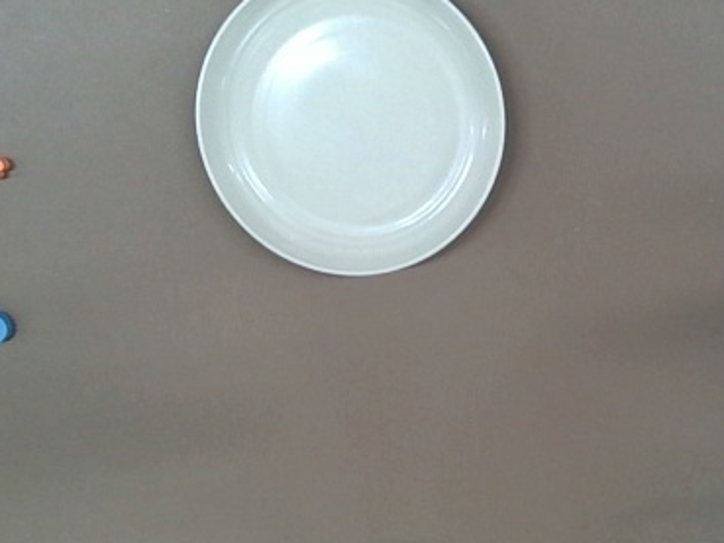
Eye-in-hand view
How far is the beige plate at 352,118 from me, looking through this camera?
0.512 meters

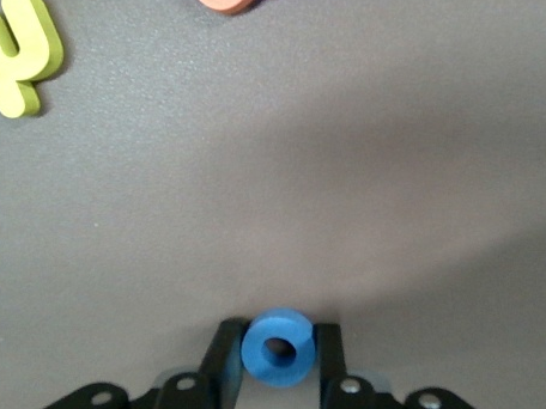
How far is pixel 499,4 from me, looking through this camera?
0.127 meters

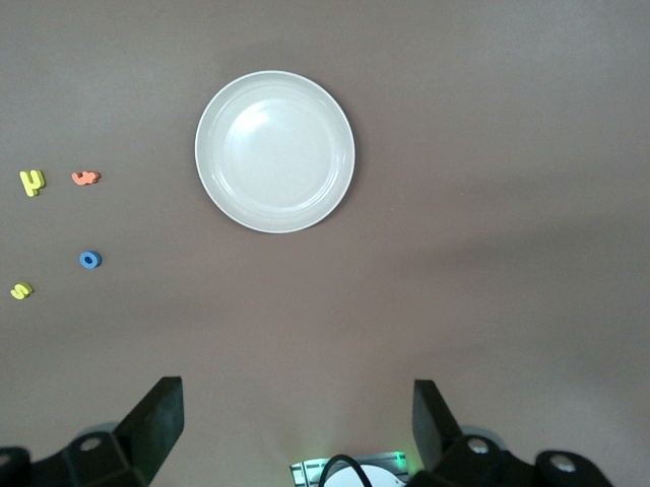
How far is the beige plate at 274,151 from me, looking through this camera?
0.504 meters

